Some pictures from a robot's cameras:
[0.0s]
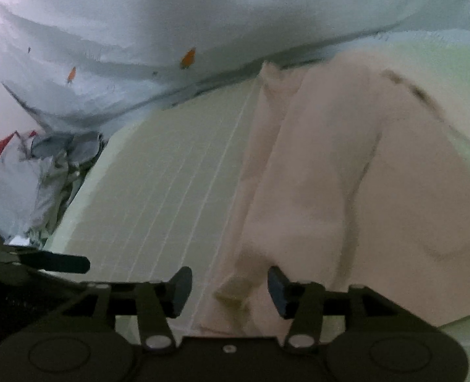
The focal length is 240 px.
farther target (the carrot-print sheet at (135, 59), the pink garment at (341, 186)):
carrot-print sheet
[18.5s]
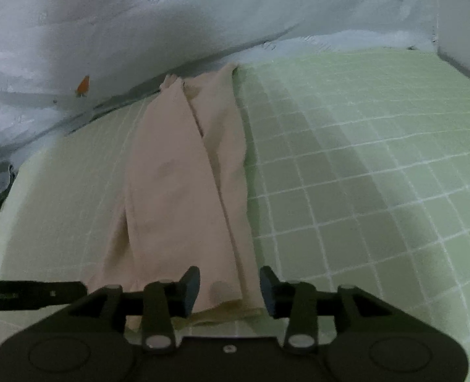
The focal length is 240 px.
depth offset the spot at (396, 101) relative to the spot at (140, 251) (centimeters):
8
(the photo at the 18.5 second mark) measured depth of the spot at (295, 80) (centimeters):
38
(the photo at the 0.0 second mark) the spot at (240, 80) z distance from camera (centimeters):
54
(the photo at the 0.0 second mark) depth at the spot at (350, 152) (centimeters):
22
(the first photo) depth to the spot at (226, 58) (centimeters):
51
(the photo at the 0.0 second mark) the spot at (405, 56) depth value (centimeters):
32
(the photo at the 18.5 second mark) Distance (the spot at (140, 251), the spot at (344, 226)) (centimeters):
18
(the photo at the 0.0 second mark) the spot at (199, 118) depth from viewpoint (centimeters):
46
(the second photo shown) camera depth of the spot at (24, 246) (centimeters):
30
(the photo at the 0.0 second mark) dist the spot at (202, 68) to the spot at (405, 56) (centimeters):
45
